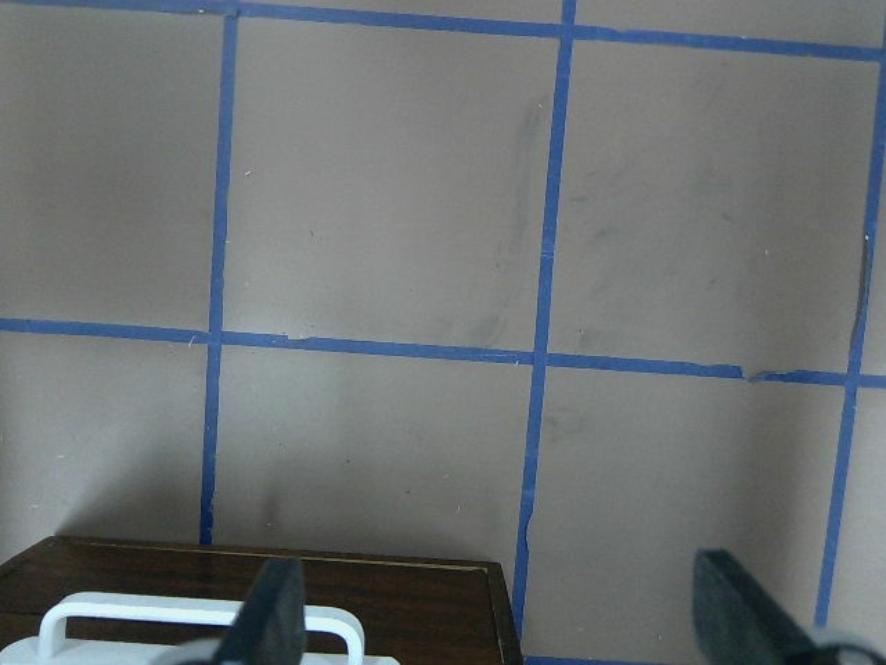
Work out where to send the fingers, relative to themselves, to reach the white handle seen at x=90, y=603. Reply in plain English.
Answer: In gripper coordinates, the offset from the fingertips to the white handle seen at x=90, y=603 is 19.9 cm left, 9.9 cm down and 16.6 cm forward.
